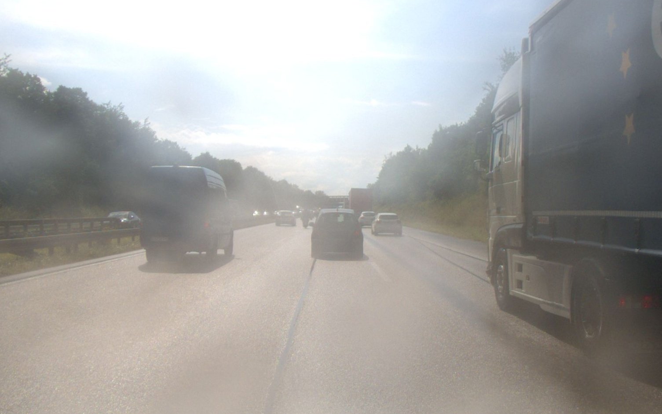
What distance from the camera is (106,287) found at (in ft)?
46.1

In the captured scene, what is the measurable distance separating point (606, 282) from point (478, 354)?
1498mm

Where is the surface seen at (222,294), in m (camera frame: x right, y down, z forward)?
(-1.93, 1.49, 12.73)

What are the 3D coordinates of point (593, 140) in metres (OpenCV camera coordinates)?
(2.79, -0.68, 7.50)

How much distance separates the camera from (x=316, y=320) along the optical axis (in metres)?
9.93

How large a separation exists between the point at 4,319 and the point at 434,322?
5912 millimetres

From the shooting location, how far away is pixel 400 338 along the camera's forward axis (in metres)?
8.54

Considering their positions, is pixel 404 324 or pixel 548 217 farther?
pixel 404 324

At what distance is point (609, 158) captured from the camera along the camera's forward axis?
23.2 feet

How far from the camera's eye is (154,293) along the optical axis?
12835 millimetres

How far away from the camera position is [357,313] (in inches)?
412

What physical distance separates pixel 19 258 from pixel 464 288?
12037mm

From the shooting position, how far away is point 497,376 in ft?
21.7

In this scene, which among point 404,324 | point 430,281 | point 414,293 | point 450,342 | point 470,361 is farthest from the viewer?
point 430,281

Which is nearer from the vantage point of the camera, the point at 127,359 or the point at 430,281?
the point at 127,359

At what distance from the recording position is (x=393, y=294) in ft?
42.4

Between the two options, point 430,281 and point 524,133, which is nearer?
point 524,133

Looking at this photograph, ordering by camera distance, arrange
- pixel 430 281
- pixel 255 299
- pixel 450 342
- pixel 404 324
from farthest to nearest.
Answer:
pixel 430 281
pixel 255 299
pixel 404 324
pixel 450 342

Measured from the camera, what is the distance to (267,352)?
7690 millimetres

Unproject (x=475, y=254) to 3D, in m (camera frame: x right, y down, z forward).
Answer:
(5.19, 1.62, 25.45)

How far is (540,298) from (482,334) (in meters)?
1.13

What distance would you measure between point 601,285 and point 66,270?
1352 cm

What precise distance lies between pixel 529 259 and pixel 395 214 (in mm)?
35609
